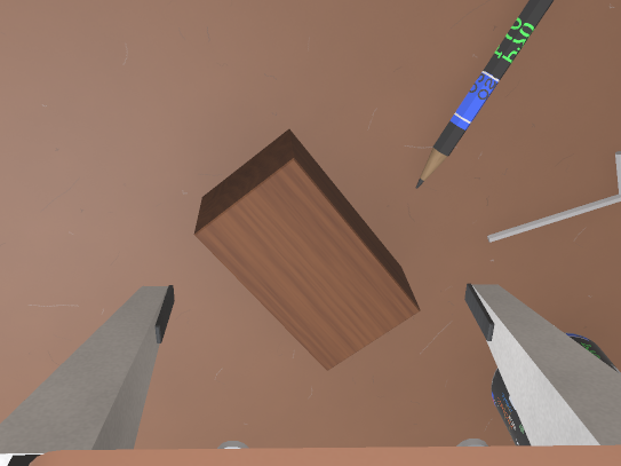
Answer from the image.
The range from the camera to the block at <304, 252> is 0.256 metres.
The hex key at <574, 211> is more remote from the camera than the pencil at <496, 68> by 0.039 metres.
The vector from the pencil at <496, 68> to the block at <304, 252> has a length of 0.114 metres.
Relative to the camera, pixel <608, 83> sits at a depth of 0.278 metres.
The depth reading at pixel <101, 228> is 0.289 metres.
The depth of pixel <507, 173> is 0.293 metres.
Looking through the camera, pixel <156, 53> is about 0.256 metres away.
